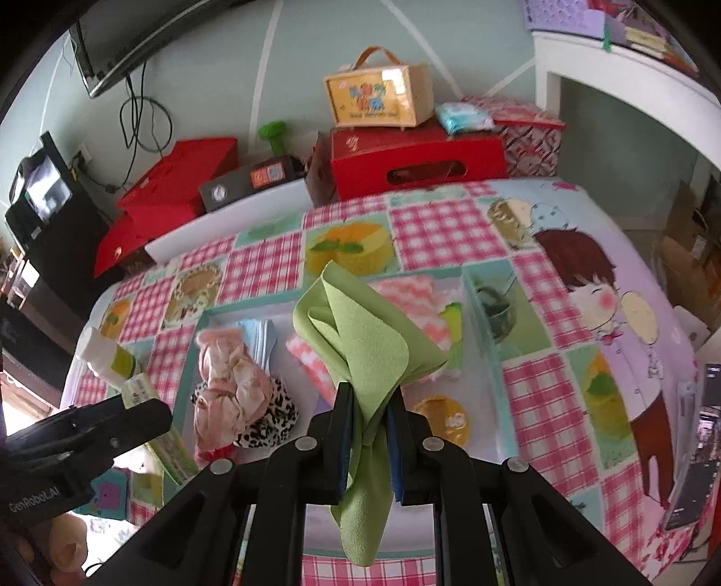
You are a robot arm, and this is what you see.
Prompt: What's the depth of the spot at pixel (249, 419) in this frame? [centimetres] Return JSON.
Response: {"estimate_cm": 18.1}

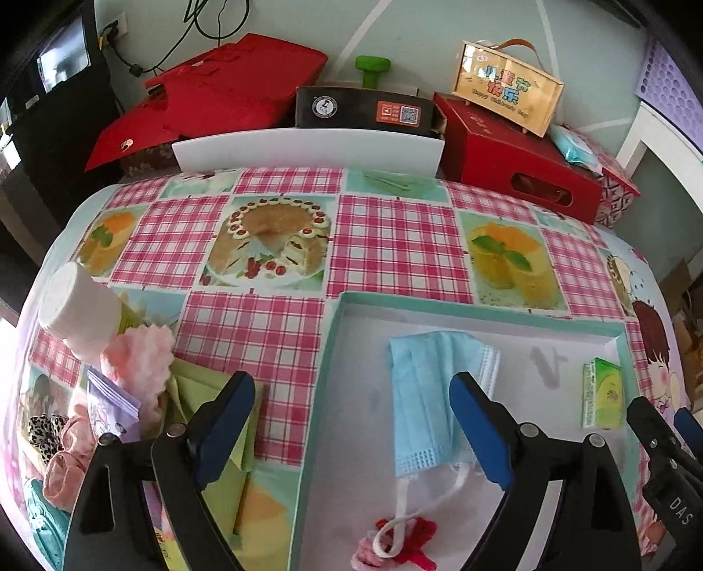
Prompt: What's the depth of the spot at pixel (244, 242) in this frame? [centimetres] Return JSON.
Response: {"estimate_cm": 23.3}

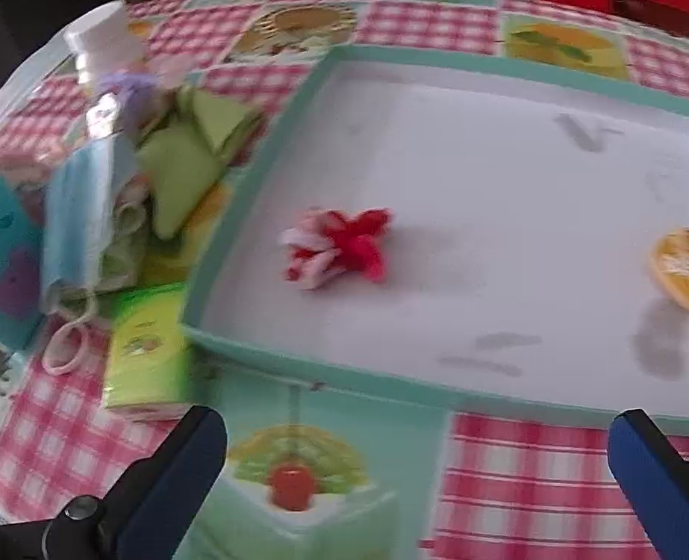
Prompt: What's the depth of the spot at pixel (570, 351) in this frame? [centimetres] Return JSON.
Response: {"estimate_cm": 18.6}

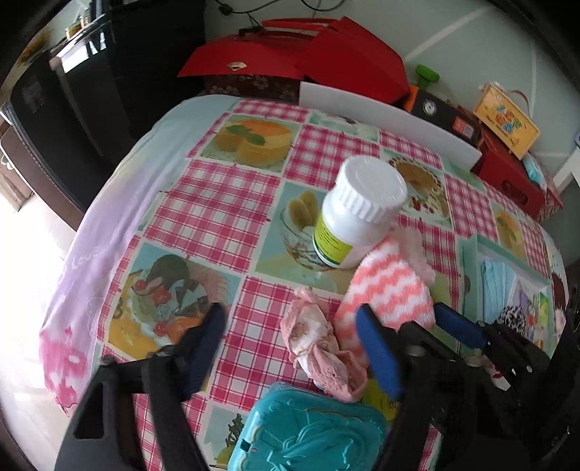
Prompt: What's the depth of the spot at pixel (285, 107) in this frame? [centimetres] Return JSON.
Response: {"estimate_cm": 32.0}

